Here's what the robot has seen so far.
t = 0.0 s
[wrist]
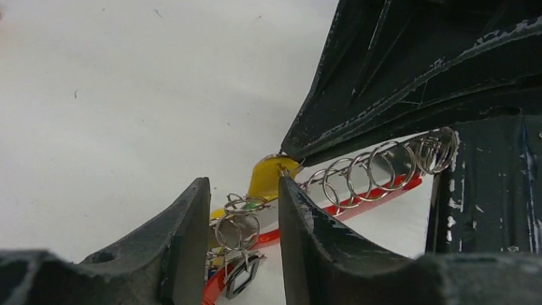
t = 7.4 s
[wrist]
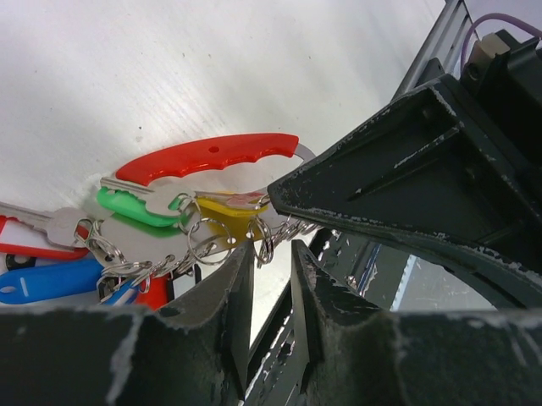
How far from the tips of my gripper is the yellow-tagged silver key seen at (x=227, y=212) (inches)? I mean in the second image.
1.0
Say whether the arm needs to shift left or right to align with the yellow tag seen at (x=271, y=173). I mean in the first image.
right
